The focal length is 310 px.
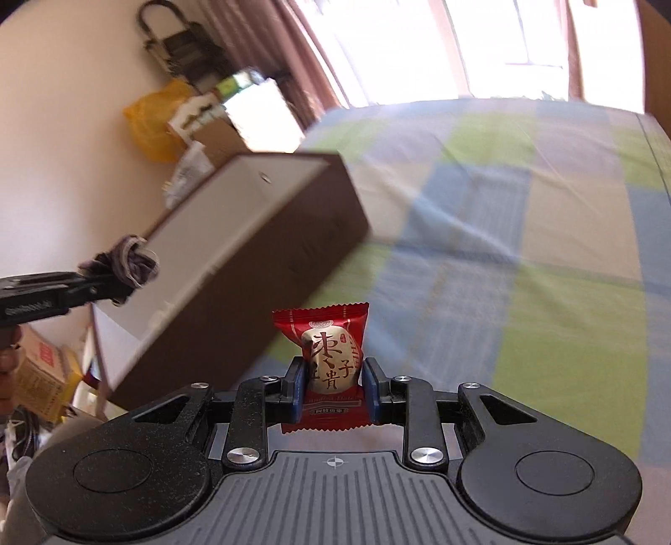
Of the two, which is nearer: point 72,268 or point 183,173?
point 183,173

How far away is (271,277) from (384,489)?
0.275m

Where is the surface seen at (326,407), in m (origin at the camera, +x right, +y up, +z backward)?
(-0.003, -0.050, -0.127)

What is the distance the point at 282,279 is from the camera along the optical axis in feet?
1.053

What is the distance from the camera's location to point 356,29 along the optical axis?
137.9 cm

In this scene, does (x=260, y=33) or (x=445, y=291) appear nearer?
(x=445, y=291)

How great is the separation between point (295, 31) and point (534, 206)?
5.118ft

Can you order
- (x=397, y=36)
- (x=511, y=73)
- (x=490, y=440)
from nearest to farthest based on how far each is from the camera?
(x=490, y=440)
(x=397, y=36)
(x=511, y=73)

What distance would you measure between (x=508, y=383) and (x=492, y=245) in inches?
6.18

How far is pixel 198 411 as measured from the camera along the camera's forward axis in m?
0.075

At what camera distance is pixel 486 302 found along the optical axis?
27.6 cm

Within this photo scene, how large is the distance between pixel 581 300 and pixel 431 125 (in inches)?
17.07

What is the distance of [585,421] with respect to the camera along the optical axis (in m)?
0.171

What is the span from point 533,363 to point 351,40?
1990mm

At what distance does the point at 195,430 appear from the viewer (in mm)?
69

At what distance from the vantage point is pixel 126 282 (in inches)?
7.86

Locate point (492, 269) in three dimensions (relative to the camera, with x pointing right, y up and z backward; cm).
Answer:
(16.4, 2.1, -29.4)

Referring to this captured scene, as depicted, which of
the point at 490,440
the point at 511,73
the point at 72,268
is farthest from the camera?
the point at 511,73

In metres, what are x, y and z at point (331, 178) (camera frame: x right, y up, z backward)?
(-0.003, 0.118, -0.317)

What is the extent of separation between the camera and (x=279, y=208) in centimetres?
28.6

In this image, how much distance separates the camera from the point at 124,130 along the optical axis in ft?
4.120

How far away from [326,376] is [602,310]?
0.269m

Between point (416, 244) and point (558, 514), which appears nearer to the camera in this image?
point (558, 514)
